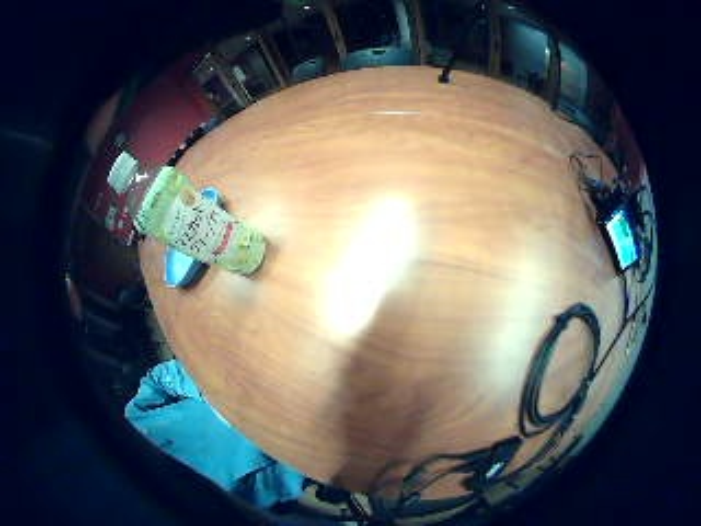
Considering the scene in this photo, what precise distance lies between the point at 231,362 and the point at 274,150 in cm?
41.0

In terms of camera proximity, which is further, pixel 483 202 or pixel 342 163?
pixel 342 163

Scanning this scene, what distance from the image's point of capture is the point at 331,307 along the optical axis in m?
0.151

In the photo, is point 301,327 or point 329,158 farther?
point 329,158

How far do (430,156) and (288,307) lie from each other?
25.4 centimetres

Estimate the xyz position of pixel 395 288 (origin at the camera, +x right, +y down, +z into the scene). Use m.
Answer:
(0.035, 0.031, 0.142)

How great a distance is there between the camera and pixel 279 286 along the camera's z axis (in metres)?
0.176

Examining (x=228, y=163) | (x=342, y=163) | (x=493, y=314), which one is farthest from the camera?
(x=228, y=163)

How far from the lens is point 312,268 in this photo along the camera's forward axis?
0.567ft

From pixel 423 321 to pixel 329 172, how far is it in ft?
0.729

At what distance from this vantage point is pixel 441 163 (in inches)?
7.06

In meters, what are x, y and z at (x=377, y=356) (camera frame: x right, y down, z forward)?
(0.018, 0.086, 0.124)

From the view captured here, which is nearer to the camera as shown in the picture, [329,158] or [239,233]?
[239,233]

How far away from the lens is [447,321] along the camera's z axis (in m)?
0.119

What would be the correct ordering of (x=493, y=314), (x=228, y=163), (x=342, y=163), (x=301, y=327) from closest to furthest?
1. (x=493, y=314)
2. (x=301, y=327)
3. (x=342, y=163)
4. (x=228, y=163)

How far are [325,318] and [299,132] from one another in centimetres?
39.3

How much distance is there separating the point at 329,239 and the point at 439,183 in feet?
0.466

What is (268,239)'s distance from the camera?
0.207 m

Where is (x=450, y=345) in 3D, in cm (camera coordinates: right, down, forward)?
(7.6, 7.4, 11.1)

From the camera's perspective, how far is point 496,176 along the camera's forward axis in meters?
0.152

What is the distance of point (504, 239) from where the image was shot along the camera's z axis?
12.7 centimetres

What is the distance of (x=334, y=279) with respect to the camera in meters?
0.161

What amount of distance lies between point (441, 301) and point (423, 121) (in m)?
0.288
